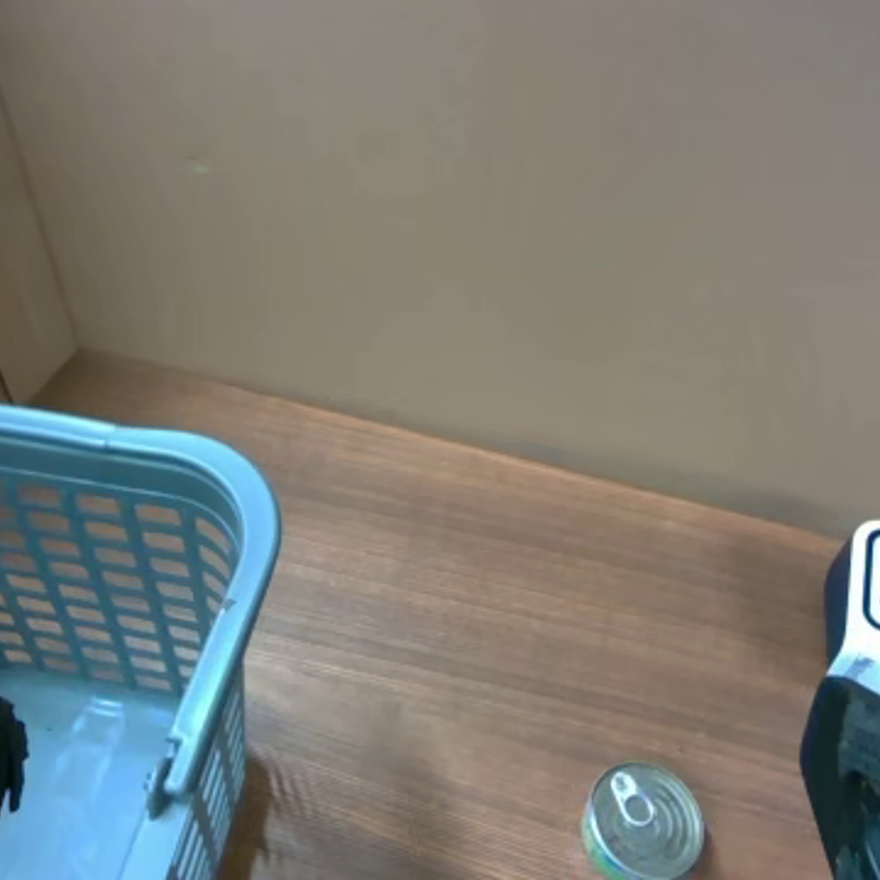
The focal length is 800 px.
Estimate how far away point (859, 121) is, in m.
0.501
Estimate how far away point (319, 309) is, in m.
0.757
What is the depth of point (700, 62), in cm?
50.6
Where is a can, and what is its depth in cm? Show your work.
Position in the image: (644, 822)
Opposite edges: (583, 821), (702, 821)
Size in pixels = 702 - 583 = 119 px
Actual size ~ 7.9 cm
Distance = focal length * actual size / size in pixels = 800 * 7.9 / 119 = 53.1 cm
